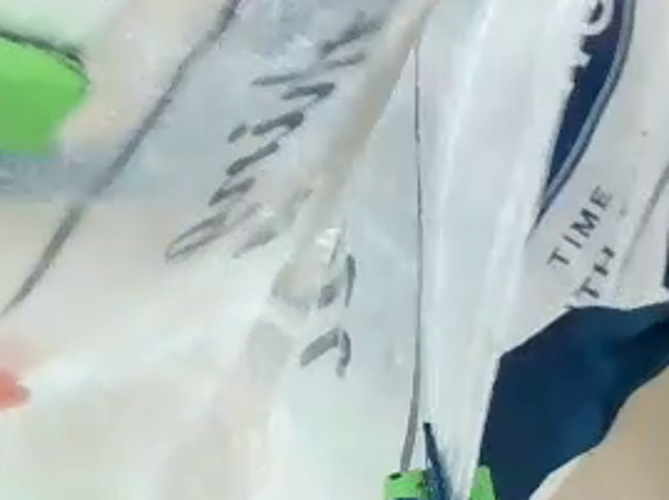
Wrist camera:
The surface at column 438, row 404 has a depth from the camera of 0.121 m.
Measured from the camera, the surface at column 508, row 242 is 0.118 m away.
Looking through the camera, the surface at column 486, row 120 is about 0.116 m away.
As the crow flies, the surface at column 468, row 172 to the surface at column 486, row 120 is 0.007 m.
The depth of the surface at column 471, row 90 is 0.116 m.
The z-distance from the camera to the surface at column 468, row 172 is 0.117 m.
